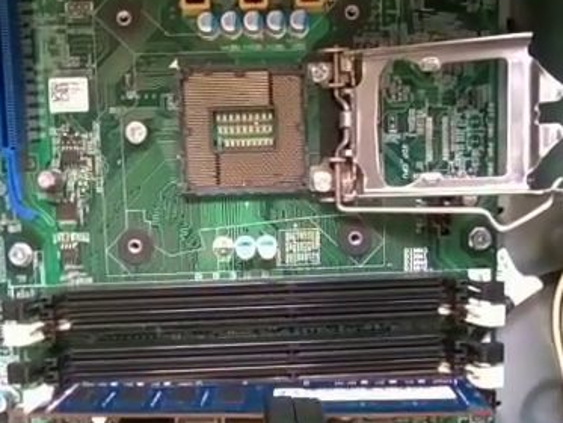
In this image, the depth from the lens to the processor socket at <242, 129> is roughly 0.200 meters.
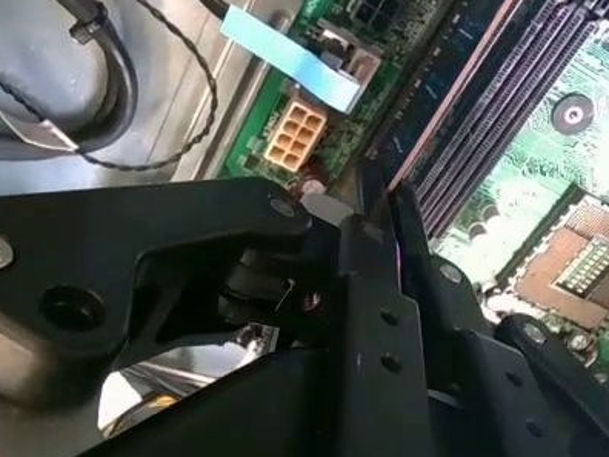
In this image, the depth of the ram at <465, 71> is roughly 0.134 meters.
